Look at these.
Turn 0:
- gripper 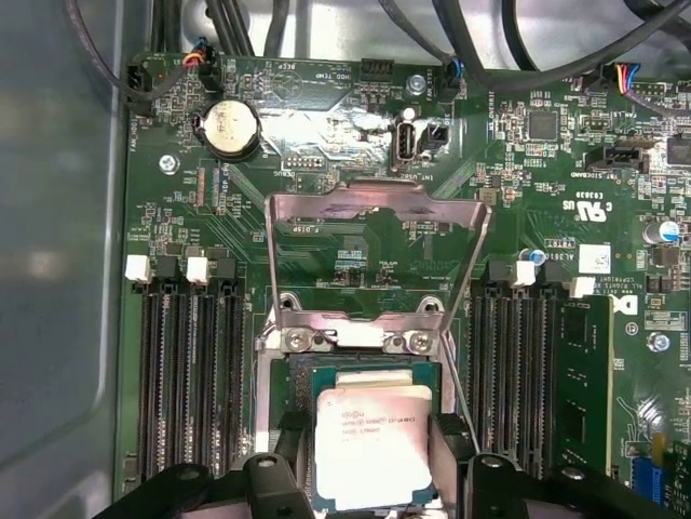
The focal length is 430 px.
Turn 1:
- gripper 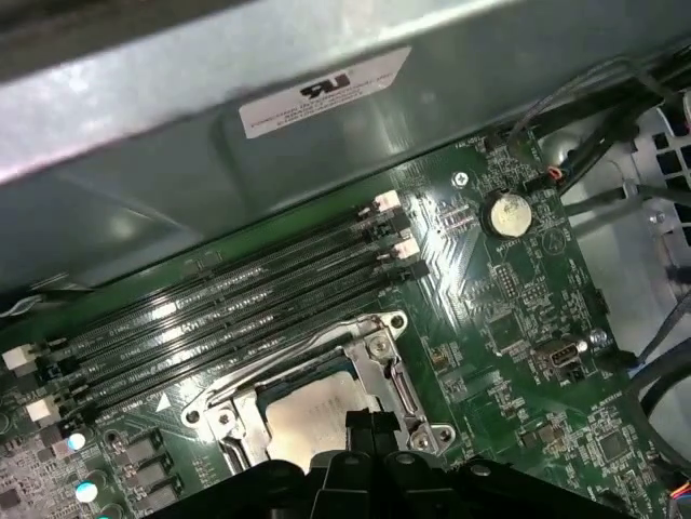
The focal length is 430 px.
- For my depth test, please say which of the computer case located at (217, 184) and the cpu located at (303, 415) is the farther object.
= cpu
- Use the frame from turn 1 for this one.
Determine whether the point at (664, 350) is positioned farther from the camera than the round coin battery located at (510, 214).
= yes
